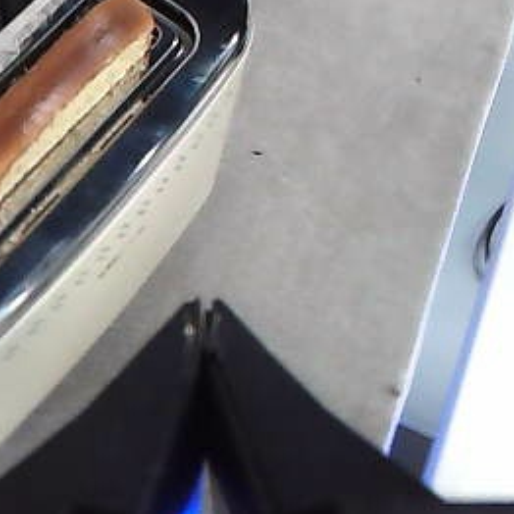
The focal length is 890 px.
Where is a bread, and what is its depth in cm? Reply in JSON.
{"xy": [48, 130], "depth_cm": 33.0}
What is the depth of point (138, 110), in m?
0.357
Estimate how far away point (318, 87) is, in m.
0.585
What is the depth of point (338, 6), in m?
0.615
